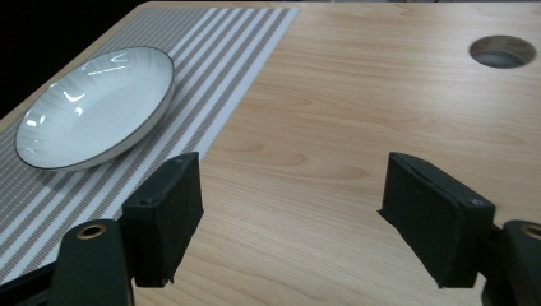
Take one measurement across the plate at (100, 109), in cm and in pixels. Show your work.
Real size: about 17.6 cm
Edge pixels: (23, 160), (172, 61)
Size in pixels = sqrt((172 - 23)^2 + (160 - 61)^2) = 179 px
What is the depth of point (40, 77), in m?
0.46
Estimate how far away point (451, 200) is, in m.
0.07
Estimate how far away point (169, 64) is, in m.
0.31
